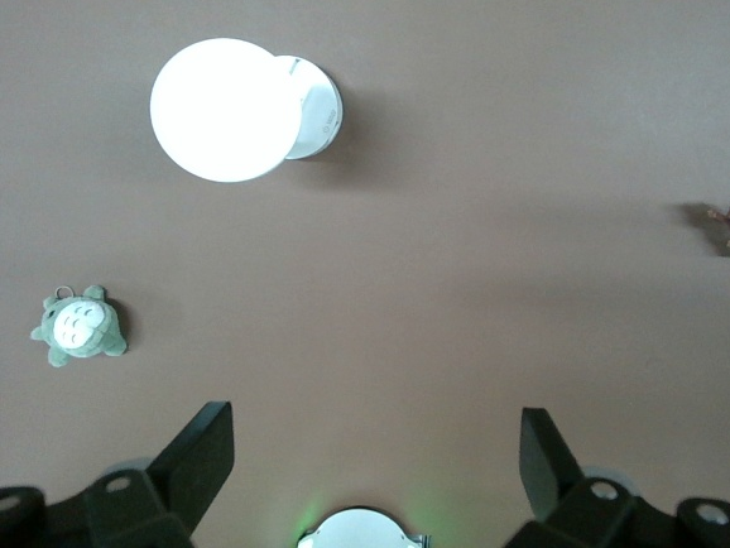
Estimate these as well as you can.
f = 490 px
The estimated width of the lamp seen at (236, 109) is 4.4 in.
